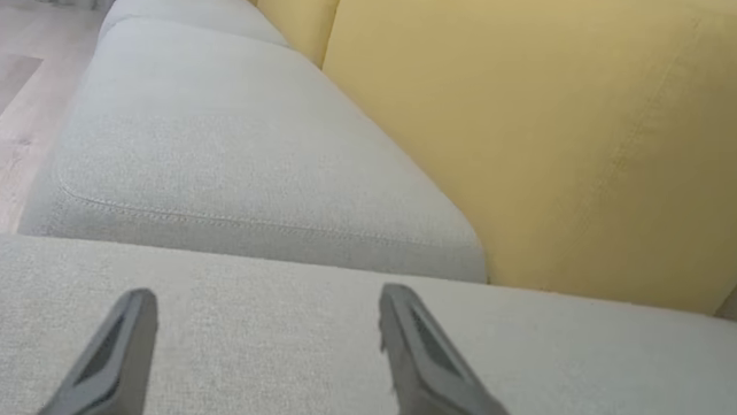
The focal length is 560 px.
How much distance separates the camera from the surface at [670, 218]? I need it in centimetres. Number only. 70.8
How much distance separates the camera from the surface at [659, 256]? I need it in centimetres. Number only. 73.1
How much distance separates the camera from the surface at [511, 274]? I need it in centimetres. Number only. 77.5
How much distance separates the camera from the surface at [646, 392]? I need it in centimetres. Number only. 43.4
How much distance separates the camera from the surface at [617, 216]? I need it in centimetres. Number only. 69.7
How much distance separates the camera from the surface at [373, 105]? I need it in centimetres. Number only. 126.5
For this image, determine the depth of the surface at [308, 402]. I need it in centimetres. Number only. 30.3
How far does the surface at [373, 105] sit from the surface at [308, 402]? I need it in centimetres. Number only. 101.7
